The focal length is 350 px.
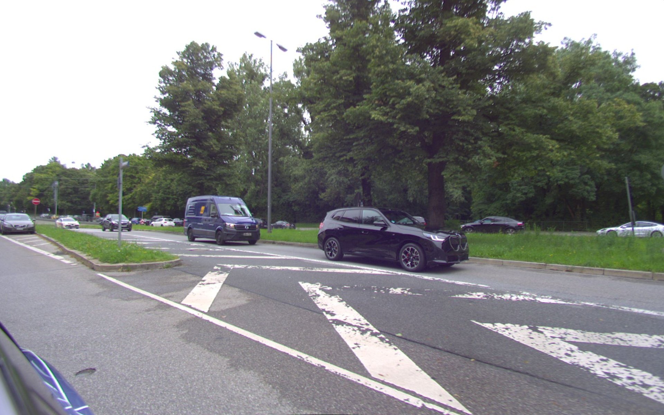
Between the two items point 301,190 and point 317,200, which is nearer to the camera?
point 301,190

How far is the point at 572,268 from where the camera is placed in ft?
29.3

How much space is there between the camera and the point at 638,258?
879 cm

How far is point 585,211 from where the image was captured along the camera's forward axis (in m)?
36.5

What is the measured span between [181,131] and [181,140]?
39.5 inches

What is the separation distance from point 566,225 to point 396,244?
37.6 metres

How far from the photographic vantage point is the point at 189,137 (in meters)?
28.1

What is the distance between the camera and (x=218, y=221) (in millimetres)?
17245

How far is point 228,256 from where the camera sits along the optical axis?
38.9ft

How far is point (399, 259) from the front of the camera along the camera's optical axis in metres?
9.01

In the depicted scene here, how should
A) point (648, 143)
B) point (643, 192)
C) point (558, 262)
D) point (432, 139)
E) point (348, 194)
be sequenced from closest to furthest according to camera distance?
point (558, 262) → point (432, 139) → point (643, 192) → point (648, 143) → point (348, 194)

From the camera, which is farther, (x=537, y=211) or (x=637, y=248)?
(x=537, y=211)

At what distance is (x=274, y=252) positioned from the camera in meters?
13.3

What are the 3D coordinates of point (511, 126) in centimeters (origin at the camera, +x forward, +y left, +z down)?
(1289, -690, -291)

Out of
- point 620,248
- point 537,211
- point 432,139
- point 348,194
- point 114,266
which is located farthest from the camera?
point 348,194

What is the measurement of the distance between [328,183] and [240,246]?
3299 centimetres

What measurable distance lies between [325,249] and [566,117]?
10920 mm

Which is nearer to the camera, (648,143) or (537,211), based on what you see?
(648,143)

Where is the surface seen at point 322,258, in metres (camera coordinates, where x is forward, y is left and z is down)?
(10.96, 0.15, 1.61)

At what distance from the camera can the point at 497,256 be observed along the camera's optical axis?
1078 cm

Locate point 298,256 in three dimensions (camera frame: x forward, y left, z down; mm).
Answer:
(11907, 971, 1672)

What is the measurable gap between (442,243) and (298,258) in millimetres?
4566

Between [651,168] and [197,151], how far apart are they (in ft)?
134
